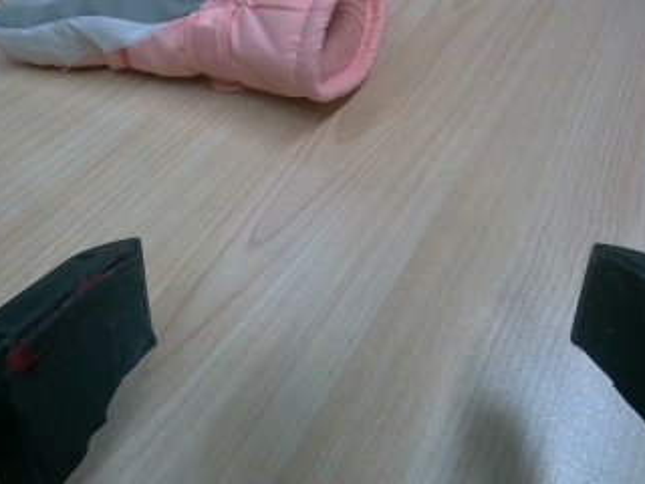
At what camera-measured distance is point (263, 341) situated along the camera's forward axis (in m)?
0.125

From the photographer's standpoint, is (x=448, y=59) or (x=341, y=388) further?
(x=448, y=59)

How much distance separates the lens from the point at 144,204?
15.9cm

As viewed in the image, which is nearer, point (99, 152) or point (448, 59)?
point (99, 152)

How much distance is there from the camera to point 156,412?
0.114 metres

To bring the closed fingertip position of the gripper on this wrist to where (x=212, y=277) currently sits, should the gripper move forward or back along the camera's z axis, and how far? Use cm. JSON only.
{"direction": "forward", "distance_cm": 2.5}

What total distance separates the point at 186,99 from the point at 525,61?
158 millimetres

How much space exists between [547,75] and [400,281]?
0.133 metres

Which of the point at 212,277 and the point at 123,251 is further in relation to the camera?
the point at 212,277

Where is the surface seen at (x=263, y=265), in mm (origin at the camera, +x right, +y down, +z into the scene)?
(-19, 7, 141)

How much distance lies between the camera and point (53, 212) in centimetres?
15.9

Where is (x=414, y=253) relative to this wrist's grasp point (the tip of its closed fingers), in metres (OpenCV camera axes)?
(0.020, -0.004, 0.028)

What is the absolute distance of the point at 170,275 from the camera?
14.0cm

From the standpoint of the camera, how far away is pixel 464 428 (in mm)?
108

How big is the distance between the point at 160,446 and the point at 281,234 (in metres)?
0.071

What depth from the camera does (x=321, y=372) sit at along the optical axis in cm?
11.8

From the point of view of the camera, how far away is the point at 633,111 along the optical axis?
0.587 feet

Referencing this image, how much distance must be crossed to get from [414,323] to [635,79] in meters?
0.162

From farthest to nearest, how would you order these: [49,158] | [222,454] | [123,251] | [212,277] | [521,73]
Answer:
1. [521,73]
2. [49,158]
3. [212,277]
4. [222,454]
5. [123,251]

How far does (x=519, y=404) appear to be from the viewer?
0.364 ft

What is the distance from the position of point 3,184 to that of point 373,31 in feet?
0.536

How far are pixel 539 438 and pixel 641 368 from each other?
4.2 centimetres

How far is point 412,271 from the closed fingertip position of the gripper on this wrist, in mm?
30

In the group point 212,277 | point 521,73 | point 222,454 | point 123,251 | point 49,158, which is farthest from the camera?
point 521,73

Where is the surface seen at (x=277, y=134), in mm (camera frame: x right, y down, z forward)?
(-19, -44, 180)

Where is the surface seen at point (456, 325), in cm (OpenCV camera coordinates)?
(3.8, 2.4, 12.5)

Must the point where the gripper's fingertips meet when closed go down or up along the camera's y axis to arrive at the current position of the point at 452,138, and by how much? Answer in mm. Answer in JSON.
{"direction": "up", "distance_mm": 49}
